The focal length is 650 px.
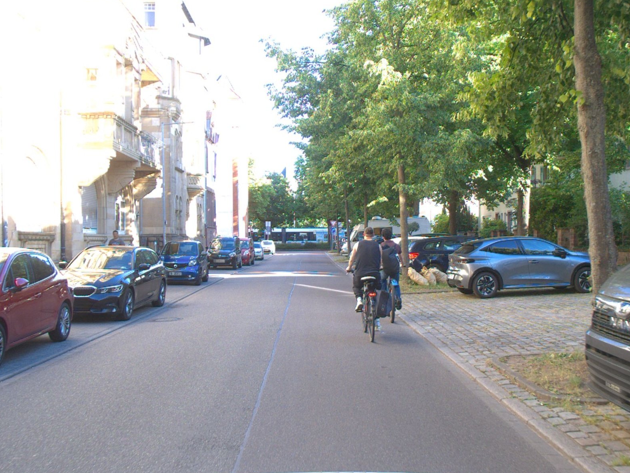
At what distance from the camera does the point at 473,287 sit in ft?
52.4

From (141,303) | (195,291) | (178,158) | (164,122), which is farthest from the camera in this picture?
(178,158)

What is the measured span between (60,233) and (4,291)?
12056mm

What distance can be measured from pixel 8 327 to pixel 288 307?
8091mm

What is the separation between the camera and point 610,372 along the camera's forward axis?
190 inches

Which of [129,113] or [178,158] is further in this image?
[178,158]

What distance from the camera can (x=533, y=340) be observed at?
381 inches

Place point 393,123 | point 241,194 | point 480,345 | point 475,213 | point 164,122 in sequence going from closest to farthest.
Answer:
point 480,345
point 393,123
point 164,122
point 475,213
point 241,194

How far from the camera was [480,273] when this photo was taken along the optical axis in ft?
53.2

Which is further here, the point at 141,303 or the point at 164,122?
the point at 164,122

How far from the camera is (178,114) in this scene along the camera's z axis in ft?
116

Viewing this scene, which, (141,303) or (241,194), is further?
(241,194)

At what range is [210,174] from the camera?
50043mm

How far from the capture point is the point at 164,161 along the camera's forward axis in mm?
32392

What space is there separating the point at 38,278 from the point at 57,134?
11.1 meters

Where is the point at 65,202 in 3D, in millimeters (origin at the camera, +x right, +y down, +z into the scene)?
(-7659, -1003, 19991)

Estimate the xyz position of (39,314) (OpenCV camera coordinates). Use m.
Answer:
(-3.96, 1.06, 9.35)

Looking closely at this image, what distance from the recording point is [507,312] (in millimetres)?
13079

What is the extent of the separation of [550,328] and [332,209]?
49390mm

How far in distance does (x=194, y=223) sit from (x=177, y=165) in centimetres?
622

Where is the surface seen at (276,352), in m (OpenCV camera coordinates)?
(-0.55, 1.57, 9.18)

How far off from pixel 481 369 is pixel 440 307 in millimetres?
6906

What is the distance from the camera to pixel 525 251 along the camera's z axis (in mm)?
16225
